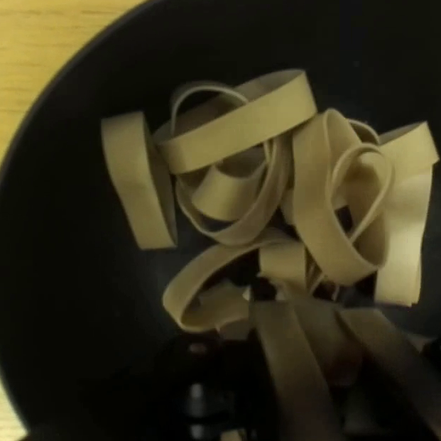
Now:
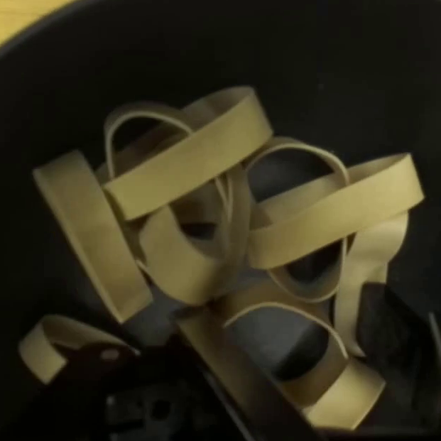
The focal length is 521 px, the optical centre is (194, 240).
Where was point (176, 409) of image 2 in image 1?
on the gripper
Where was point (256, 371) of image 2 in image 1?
on the gripper
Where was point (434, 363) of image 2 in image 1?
on the gripper
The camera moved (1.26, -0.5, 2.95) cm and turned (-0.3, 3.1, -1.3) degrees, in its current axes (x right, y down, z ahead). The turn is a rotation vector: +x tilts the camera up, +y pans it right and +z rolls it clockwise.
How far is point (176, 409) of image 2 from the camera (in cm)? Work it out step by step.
In image 1: it moves with the camera, so can't triangulate
Depth by eye: about 11.8 cm
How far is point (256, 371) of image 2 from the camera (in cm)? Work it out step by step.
In image 1: it moves with the camera, so can't triangulate
Depth by eye: about 10.3 cm
